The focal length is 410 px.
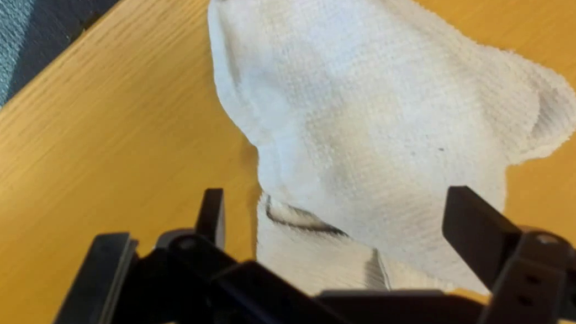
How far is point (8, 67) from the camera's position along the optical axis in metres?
0.996

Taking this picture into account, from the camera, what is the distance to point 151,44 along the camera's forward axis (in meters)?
0.282

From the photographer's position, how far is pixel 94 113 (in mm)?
285

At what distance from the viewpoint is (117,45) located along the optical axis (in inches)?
11.05

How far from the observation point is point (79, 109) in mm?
285

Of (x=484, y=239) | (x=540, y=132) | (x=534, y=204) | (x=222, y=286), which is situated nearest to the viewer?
(x=222, y=286)

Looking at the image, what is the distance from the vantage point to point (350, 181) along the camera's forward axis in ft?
0.820

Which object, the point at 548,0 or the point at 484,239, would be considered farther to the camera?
the point at 548,0

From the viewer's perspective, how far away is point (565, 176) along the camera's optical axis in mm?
315

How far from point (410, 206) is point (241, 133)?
0.413 ft

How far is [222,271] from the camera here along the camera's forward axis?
0.096m

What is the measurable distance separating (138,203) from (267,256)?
4.11 inches

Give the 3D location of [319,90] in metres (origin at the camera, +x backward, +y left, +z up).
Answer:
(-0.249, -0.019, 0.044)

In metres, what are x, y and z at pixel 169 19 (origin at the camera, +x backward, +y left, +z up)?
(-0.280, 0.084, 0.101)

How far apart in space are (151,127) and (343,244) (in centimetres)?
16.5

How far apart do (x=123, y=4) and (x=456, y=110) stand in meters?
0.231

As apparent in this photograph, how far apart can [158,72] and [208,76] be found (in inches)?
1.42

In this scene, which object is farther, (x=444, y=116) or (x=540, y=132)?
(x=540, y=132)

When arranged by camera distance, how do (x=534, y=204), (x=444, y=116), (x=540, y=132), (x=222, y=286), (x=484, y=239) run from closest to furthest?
1. (x=222, y=286)
2. (x=484, y=239)
3. (x=444, y=116)
4. (x=540, y=132)
5. (x=534, y=204)

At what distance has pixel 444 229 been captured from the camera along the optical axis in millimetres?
167

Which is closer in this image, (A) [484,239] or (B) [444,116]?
(A) [484,239]

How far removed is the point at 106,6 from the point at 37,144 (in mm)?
847

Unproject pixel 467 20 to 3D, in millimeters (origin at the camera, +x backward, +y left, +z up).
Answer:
(-295, -127, 100)
